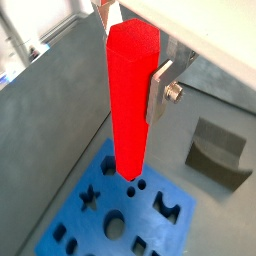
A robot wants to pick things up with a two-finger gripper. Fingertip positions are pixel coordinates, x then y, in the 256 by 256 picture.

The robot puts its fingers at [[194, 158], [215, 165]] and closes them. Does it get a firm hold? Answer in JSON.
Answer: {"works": false, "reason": "too_narrow"}

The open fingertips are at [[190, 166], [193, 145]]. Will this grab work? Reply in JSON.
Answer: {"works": false, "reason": "off_balance"}

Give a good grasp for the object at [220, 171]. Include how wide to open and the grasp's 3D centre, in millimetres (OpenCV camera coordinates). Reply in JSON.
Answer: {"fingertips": [[224, 158], [237, 192]], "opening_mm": 62, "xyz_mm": [233, 75, 342]}

